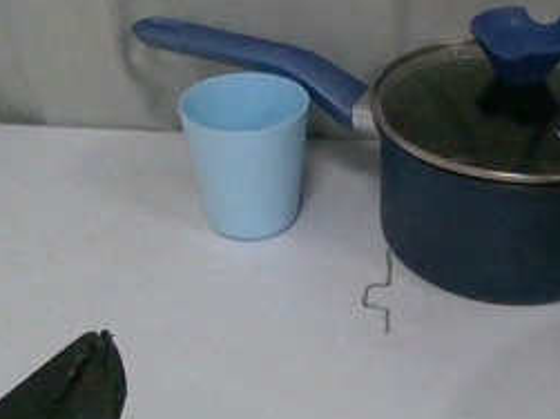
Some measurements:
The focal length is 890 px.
What does the blue cup at 255,201 measure across, in mm?
64 millimetres
How long is it, the blue cup at 255,201, in mm?
102 millimetres
